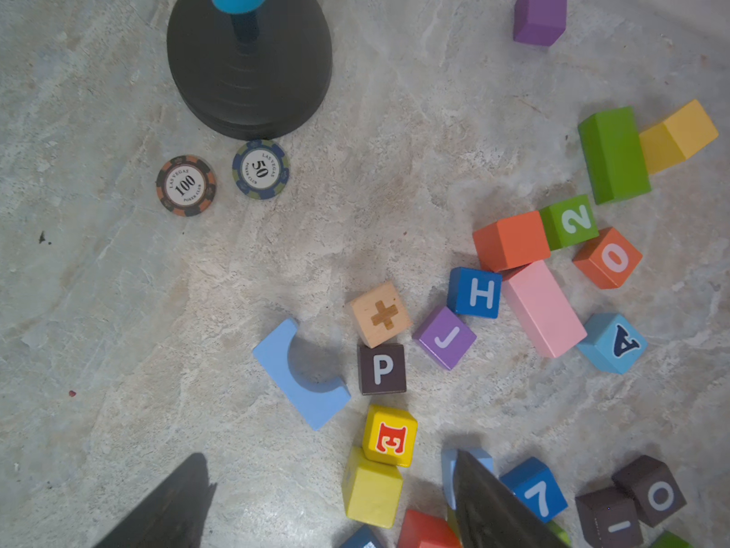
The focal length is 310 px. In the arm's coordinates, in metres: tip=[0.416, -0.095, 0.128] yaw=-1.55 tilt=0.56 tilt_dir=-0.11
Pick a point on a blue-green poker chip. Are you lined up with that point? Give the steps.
Blue-green poker chip: pixel (262, 166)
Where the gripper would land: (321, 392)
Gap right in the image ≈ -0.040 m
Gap up in the image ≈ 0.140 m
Image right, in the arm's axes = (cos(yaw), sin(yaw)) = (cos(-1.55), sin(-1.55)) = (0.021, -1.000)
Image up, in the arm's axes = (-sin(yaw), cos(yaw)) = (1.000, 0.021)
Move = gap right × image right + gap up × image up = -0.040 × (0.021, -1.000) + 0.140 × (1.000, 0.021) = (0.139, 0.043) m
Target = tip + move = (0.416, -0.095) + (0.139, 0.043) = (0.555, -0.052) m
Length of the move = √(0.139² + 0.043²) = 0.145 m
Lined up (within 0.02 m)? 0.145 ≥ 0.02, so no
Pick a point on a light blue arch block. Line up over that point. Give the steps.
Light blue arch block: pixel (320, 400)
Where the gripper would land: (321, 392)
Gap right in the image ≈ 0.000 m
Gap up in the image ≈ -0.004 m
Image right, in the arm's axes = (cos(yaw), sin(yaw)) = (cos(-1.55), sin(-1.55)) = (0.021, -1.000)
Image up, in the arm's axes = (-sin(yaw), cos(yaw)) = (1.000, 0.021)
Move = gap right × image right + gap up × image up = 0.000 × (0.021, -1.000) + (-0.004) × (1.000, 0.021) = (-0.004, 0.000) m
Target = tip + move = (0.416, -0.095) + (-0.004, 0.000) = (0.412, -0.095) m
Length of the move = √((-0.004)² + 0.000²) = 0.004 m
Lined up already (within 0.02 m)? 0.004 < 0.02, so yes
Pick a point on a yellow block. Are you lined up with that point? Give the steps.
Yellow block: pixel (371, 480)
Where the gripper would land: (321, 392)
Gap right in the image ≈ 0.030 m
Gap up in the image ≈ -0.048 m
Image right, in the arm's axes = (cos(yaw), sin(yaw)) = (cos(-1.55), sin(-1.55)) = (0.021, -1.000)
Image up, in the arm's axes = (-sin(yaw), cos(yaw)) = (1.000, 0.021)
Move = gap right × image right + gap up × image up = 0.030 × (0.021, -1.000) + (-0.048) × (1.000, 0.021) = (-0.047, -0.031) m
Target = tip + move = (0.416, -0.095) + (-0.047, -0.031) = (0.369, -0.126) m
Length of the move = √((-0.047)² + (-0.031)²) = 0.056 m
Lined up (within 0.02 m)? 0.056 ≥ 0.02, so no
